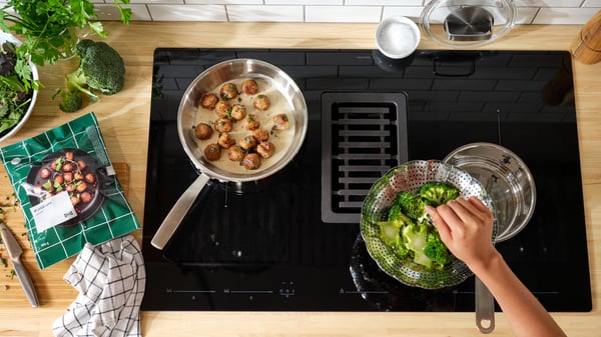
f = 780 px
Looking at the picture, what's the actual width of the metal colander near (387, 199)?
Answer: 0.7 ft
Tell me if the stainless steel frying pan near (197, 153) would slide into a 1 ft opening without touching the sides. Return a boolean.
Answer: true
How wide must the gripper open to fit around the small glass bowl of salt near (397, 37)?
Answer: 0.3 ft
